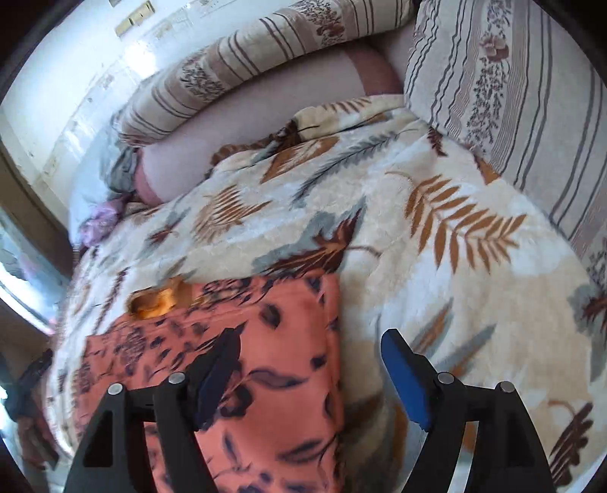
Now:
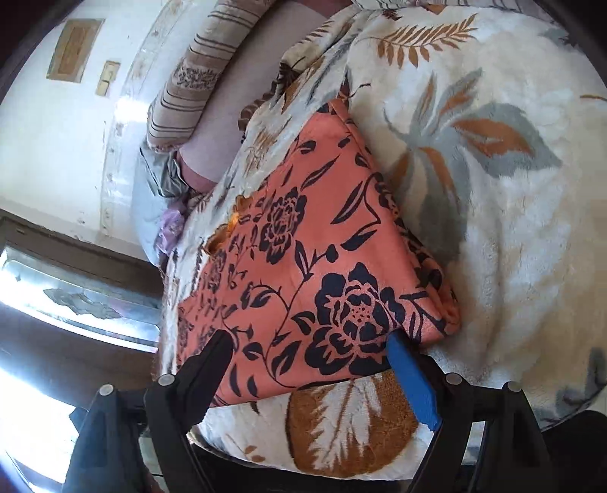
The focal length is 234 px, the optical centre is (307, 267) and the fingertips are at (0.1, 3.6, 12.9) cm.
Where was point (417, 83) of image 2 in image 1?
[428, 301]
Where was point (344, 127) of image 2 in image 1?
[326, 335]
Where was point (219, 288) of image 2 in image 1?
[133, 375]
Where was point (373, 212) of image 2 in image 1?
[322, 478]
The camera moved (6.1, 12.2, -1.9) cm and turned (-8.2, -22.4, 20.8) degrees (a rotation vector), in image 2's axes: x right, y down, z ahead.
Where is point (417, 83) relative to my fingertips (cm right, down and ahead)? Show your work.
Same point in image 1: (428, 301)
Lens distortion: too large to triangulate
Depth ≈ 14.1 cm
Right of the camera ≈ 9.7 cm
Down from the camera ≈ -16.2 cm
From the fingertips = (right, down, depth) − fingertips = (9.7, -16.2, 14.1) − (0.1, 3.6, 12.9) = (9.6, -19.8, 1.2) cm
If I closed now, would that point be between the fingertips? no
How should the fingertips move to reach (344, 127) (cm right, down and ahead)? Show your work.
Same point in image 1: (326, 335)
Lens distortion: too large to triangulate
Depth ≈ 17.3 cm
Right of the camera ≈ 3.1 cm
Down from the camera ≈ -12.0 cm
From the fingertips = (right, down, depth) − fingertips = (3.1, -12.0, 17.3) − (0.1, 3.6, 12.9) = (3.0, -15.6, 4.4) cm
If I closed now, would that point be between the fingertips? no
